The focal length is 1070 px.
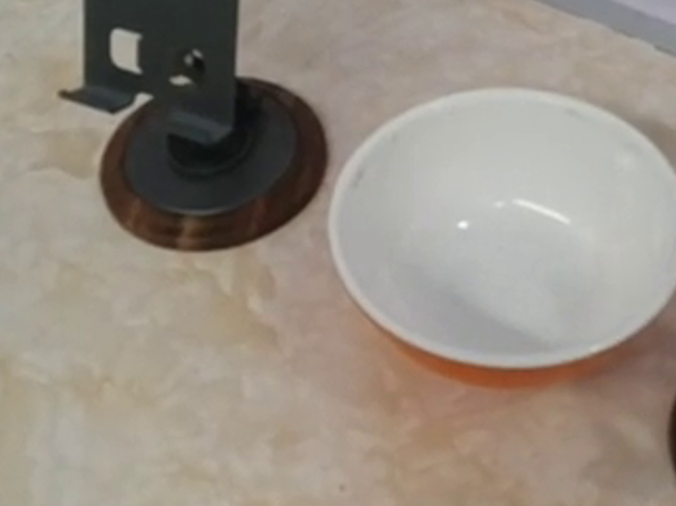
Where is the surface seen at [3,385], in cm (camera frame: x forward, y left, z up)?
(38.5, 12.3, -4.8)

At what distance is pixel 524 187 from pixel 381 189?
5.4 cm

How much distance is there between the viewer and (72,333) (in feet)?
1.303

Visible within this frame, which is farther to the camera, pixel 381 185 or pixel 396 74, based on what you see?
pixel 396 74

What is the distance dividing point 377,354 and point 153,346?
83 mm

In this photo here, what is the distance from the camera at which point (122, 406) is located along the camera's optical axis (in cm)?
37.5

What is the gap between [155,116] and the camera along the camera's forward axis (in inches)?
17.76

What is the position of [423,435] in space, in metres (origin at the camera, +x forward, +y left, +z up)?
(0.356, -0.029, -0.062)

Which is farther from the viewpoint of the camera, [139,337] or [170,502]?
[139,337]

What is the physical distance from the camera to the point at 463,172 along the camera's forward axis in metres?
0.381

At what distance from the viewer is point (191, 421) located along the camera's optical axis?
36.9 cm

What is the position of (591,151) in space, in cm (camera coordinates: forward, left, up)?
(36.7, -8.9, 3.6)

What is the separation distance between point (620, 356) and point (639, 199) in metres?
0.057

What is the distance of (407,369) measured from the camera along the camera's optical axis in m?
0.374

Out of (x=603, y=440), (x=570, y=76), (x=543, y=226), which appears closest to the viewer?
(x=603, y=440)

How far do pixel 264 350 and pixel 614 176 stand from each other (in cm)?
13.9

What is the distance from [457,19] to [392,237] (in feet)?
0.539

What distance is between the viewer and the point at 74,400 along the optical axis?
0.379 meters

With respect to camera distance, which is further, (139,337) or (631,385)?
(139,337)

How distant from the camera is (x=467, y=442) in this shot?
0.353 m

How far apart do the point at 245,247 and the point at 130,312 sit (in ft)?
0.167

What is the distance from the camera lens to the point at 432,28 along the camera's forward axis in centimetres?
48.6

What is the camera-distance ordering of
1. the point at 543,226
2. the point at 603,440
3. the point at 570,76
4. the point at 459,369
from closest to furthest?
the point at 459,369 → the point at 603,440 → the point at 543,226 → the point at 570,76
